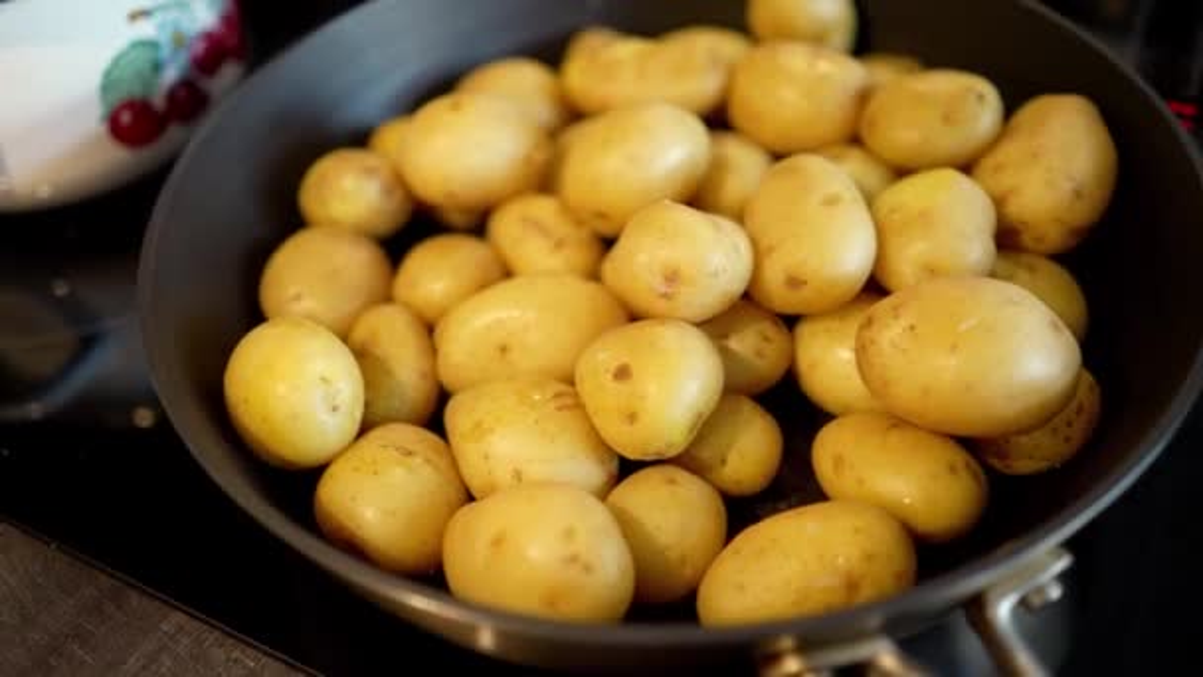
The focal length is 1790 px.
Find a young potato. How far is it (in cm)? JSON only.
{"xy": [968, 357], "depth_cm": 48.2}
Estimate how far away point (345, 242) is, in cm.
57.8
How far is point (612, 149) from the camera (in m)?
0.554
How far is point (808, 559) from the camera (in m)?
0.472
